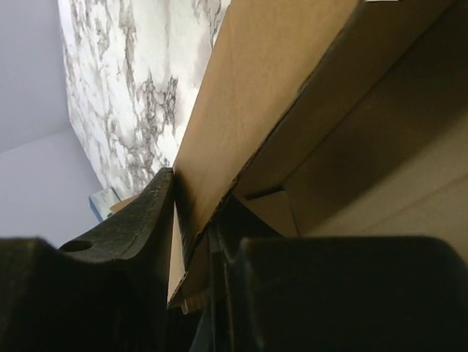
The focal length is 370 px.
(1) How much left-right adjustment before the fingers are lined up with the cardboard at (303, 48)? Roughly is fine. Tell me briefly.
Solution: Around 23 mm right.
(2) Find the depth of the cardboard at (303, 48). Roughly is fine. Tell me briefly.
Solution: 64 mm from the camera.
